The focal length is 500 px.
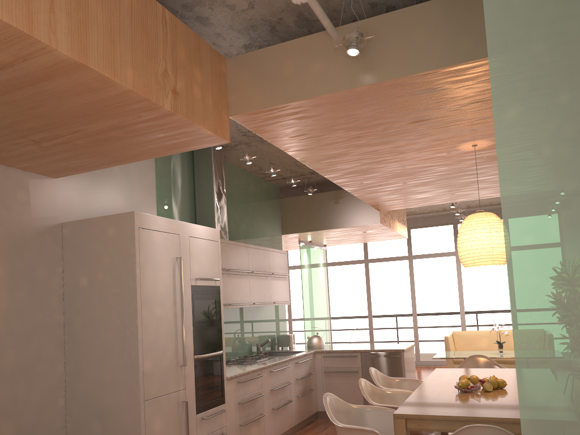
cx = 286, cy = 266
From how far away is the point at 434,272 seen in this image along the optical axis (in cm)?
1111

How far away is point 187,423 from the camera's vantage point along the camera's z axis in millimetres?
3961

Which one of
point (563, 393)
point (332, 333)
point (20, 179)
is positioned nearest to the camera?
point (563, 393)

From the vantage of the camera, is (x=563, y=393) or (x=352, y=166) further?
(x=352, y=166)

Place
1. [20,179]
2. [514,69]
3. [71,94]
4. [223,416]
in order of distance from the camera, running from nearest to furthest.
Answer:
[514,69]
[71,94]
[20,179]
[223,416]

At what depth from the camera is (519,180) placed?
1616mm

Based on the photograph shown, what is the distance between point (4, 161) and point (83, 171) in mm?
535

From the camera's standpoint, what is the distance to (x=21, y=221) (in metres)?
3.61

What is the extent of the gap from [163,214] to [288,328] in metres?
7.75

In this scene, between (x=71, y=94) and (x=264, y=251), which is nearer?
(x=71, y=94)

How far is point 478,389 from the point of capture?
379 cm

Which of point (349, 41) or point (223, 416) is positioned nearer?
point (349, 41)

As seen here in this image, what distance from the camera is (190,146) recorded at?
11.0 feet

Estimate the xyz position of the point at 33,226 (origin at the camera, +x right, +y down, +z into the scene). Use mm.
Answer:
(-1871, -290, 3695)

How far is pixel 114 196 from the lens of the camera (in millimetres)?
4500

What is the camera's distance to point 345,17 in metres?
3.30

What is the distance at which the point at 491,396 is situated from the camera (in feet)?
11.5

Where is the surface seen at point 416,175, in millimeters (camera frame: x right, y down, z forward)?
(1340, -938, 5165)

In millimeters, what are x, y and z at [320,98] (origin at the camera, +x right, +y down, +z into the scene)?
(210, -1036, 3086)

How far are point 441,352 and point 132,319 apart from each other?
640cm

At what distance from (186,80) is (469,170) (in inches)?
130

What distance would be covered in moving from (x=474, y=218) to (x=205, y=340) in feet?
8.15

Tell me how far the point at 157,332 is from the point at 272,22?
234 cm
